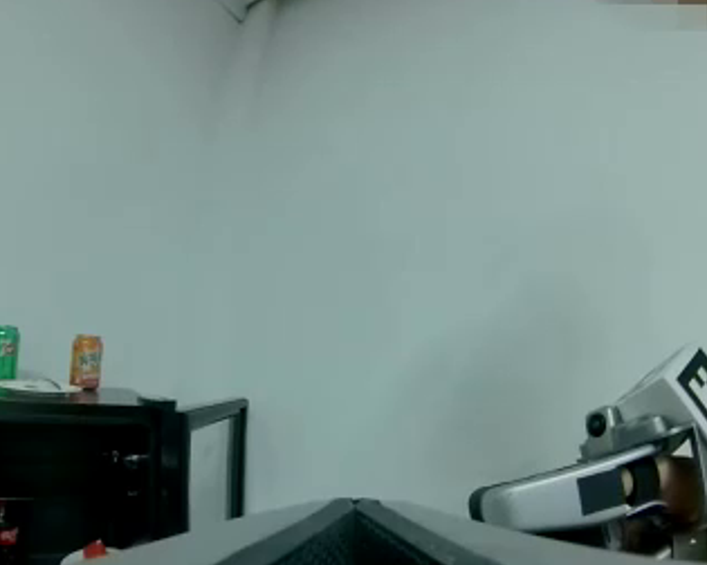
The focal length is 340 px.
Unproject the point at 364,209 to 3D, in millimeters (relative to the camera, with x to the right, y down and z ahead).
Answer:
(29, -187, 870)

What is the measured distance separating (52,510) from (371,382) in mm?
771

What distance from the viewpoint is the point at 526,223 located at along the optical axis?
69.8cm

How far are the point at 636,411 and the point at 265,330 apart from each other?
0.836 metres

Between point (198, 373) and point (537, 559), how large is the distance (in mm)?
1057

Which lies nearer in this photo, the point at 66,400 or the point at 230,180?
the point at 66,400

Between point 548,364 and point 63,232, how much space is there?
1.188 m

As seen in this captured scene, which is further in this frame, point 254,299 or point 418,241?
point 254,299

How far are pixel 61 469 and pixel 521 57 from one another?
4.942ft

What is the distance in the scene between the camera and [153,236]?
3.171ft

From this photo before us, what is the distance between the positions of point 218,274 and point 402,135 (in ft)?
2.197

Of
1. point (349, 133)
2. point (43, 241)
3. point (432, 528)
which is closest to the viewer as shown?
point (432, 528)

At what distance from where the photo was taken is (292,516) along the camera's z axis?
3.30 inches

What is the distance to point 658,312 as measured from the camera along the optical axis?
53.6cm

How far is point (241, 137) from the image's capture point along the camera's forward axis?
3.795 feet

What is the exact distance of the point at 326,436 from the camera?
740 mm

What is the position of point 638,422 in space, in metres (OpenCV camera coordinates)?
(0.179, 0.080, 0.163)

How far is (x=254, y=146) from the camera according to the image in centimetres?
111.5

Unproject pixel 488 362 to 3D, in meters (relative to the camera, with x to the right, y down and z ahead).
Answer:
(0.276, 0.157, 0.650)

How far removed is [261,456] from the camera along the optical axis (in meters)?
0.794

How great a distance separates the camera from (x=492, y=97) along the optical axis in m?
0.817

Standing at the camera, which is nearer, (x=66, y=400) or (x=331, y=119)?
(x=66, y=400)

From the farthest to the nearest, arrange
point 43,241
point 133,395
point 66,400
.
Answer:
point 43,241
point 133,395
point 66,400
